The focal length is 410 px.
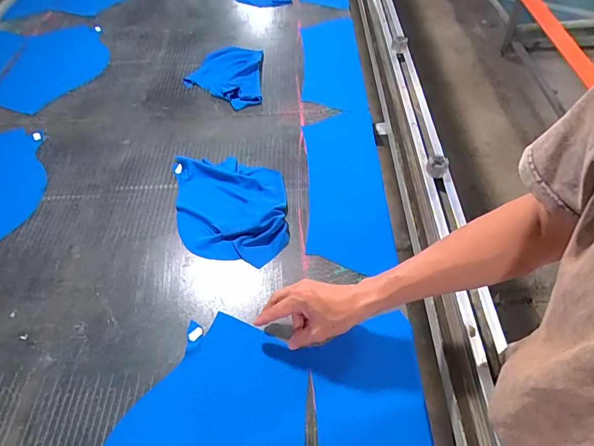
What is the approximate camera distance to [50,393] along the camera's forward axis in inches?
22.32

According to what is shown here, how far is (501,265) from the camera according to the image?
476mm

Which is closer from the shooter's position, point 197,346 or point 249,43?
point 197,346

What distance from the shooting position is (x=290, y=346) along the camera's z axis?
59.5 centimetres

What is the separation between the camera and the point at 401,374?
22.48 inches

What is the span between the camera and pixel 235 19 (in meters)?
1.201

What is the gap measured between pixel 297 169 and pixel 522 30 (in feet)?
6.832

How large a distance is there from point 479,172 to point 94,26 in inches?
64.22

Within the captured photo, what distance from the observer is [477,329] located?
1.898 feet

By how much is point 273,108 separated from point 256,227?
36.0 centimetres

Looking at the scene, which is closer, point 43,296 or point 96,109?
point 43,296

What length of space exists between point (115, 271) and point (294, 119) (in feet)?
1.633

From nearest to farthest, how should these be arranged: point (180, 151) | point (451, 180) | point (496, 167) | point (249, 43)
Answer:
point (451, 180) → point (180, 151) → point (249, 43) → point (496, 167)

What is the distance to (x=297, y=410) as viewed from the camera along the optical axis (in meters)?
0.552

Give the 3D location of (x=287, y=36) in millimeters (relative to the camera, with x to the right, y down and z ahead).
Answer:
(-27, -528, 1162)

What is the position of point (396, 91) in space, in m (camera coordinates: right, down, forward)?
(0.236, -0.312, 0.975)

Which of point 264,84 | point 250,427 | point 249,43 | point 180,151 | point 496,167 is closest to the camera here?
point 250,427

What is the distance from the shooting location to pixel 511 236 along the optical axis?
0.471 metres

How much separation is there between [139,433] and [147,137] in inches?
23.54

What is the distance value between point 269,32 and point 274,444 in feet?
3.422

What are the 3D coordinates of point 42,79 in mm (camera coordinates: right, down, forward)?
(-665, -375, 1069)

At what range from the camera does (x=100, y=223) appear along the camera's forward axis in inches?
29.47

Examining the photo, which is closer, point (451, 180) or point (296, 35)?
point (451, 180)
